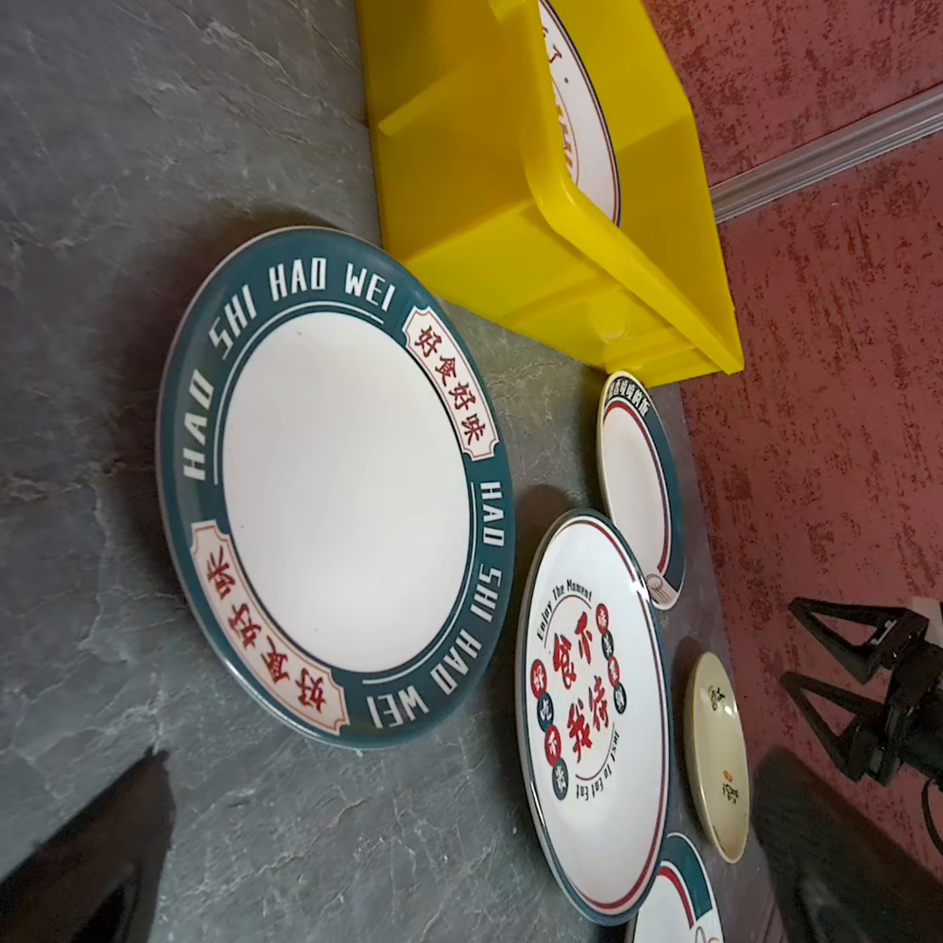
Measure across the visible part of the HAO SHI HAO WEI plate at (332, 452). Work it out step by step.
Physical span ≈ 17.3 cm
Edges: (303, 227), (368, 747)
Span in pixels = sqrt((368 - 303)^2 + (747 - 227)^2) = 524 px
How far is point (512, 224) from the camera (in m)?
0.252
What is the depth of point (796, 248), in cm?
73.5
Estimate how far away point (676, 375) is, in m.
0.521
